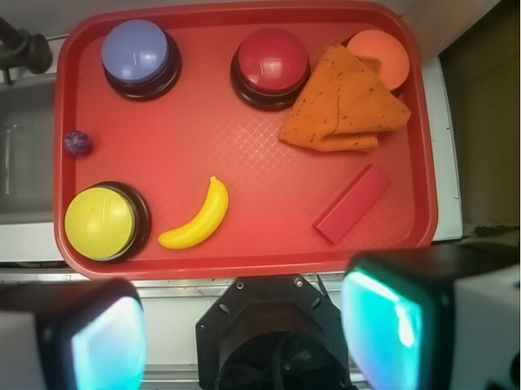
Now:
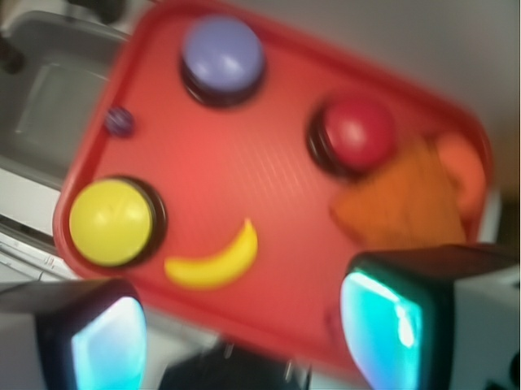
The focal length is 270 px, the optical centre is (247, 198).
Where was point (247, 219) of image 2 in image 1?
[213, 177]
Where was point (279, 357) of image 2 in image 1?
[288, 280]
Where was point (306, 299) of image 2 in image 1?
[292, 223]
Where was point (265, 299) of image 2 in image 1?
[257, 237]
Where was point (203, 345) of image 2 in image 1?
[221, 297]
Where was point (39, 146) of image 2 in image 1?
[28, 197]
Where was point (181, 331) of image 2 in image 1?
[198, 293]
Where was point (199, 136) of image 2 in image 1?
[147, 126]
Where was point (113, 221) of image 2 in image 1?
[101, 219]
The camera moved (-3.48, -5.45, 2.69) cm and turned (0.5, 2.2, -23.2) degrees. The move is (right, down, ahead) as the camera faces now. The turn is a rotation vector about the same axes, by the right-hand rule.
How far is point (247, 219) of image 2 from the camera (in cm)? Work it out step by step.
Same point in image 1: (213, 177)
Lens distortion: small
Corrected for the turn = (213, 177) rotated by (-0.5, -2.2, 23.2) degrees = (213, 165)
Disparity in y = 165 - 219 = -54 px
Pixels from centre = 165 - 198 = -33 px
Depth = (focal length × move down - pixels from centre × move ahead) / disparity = (270 × (-5.45) - (-33) × 2.69) / (-54) = (-1471.5 - (-88.77)) / (-54) = -1382.73 / (-54) = 25.6 cm
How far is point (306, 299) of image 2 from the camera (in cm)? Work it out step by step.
Same point in image 1: (292, 223)
Lens distortion: small
Corrected for the turn = (292, 223) rotated by (-0.5, -2.2, 23.2) degrees = (268, 239)
Disparity in y = 239 - 299 = -60 px
Pixels from centre = 239 - 198 = 41 px
Depth = (focal length × move down - pixels from centre × move ahead) / disparity = (270 × (-5.45) - 41 × 2.69) / (-60) = (-1471.5 - 110.29) / (-60) = -1581.79 / (-60) = 26.4 cm
